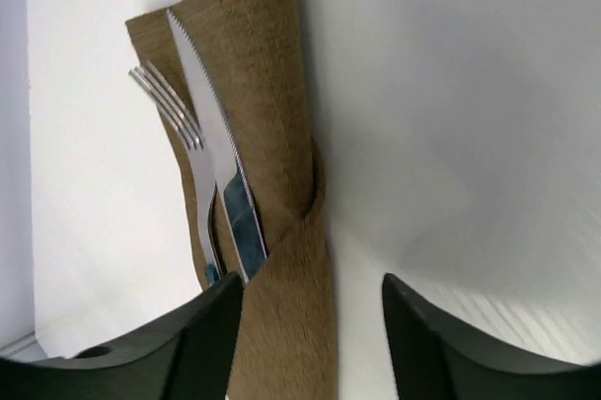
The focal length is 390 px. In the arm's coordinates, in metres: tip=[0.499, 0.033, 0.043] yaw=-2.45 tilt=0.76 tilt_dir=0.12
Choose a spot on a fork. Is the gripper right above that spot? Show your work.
Fork: pixel (145, 76)
Going straight down, the gripper lands at: (348, 255)
Error right in the picture ~ -0.104 m
Error up in the picture ~ 0.067 m
Picture right, in the arm's axes = (cos(yaw), sin(yaw)) = (cos(-2.45), sin(-2.45)) = (-0.770, -0.638)
Picture up, in the arm's axes = (-sin(yaw), cos(yaw)) = (0.638, -0.770)
Move = error right * picture right + error up * picture up = -0.104 * (-0.770, -0.638) + 0.067 * (0.638, -0.770) = (0.123, 0.015) m
Goal = tip + move = (0.499, 0.033) + (0.123, 0.015) = (0.622, 0.048) m
Distance to move = sqrt(0.123**2 + 0.015**2) = 0.124 m
Lined up (within 0.02 m)? 0.124 >= 0.02, so no
